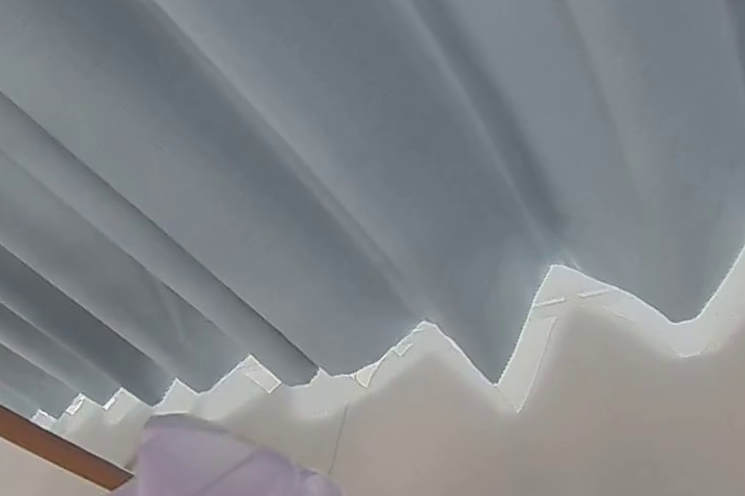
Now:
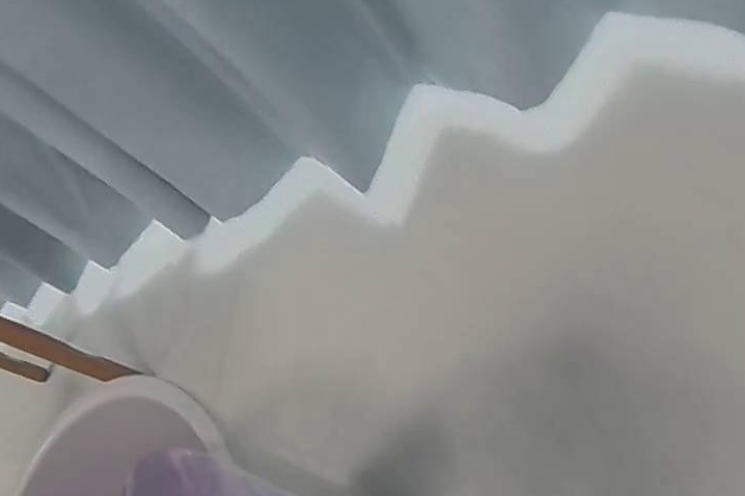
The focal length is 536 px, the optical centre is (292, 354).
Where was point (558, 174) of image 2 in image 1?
[699, 391]
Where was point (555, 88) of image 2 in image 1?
[707, 301]
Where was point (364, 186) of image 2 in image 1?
[491, 371]
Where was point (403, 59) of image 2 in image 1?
[544, 237]
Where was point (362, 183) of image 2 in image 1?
[488, 367]
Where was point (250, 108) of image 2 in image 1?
[372, 264]
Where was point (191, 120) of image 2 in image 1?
[309, 272]
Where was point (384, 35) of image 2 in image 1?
[527, 210]
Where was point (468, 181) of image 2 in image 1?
[601, 380]
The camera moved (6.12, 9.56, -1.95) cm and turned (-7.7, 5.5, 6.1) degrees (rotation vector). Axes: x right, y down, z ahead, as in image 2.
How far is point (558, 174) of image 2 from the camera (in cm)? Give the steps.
Match in image 1: (699, 391)
Lens distortion: too large to triangulate
Depth by eye ≈ 40.6 cm
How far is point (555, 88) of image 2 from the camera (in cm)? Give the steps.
Match in image 1: (707, 301)
Lens distortion: too large to triangulate
Depth by eye ≈ 42.3 cm
